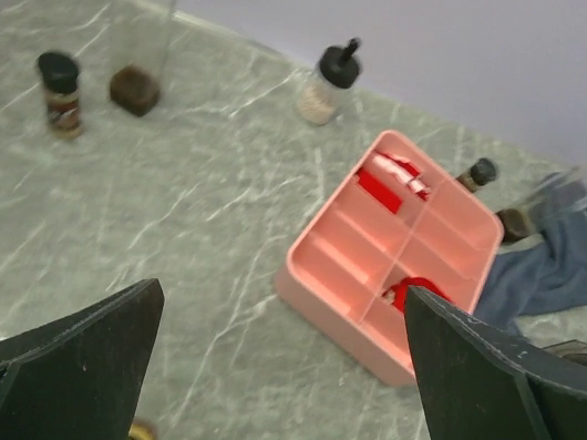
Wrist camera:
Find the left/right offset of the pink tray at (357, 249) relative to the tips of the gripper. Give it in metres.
right 0.080 m

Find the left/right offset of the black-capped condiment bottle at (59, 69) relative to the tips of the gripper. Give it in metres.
left 0.248 m

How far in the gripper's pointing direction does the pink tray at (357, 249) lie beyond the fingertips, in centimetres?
28.4 cm

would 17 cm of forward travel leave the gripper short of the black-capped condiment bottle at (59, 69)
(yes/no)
yes

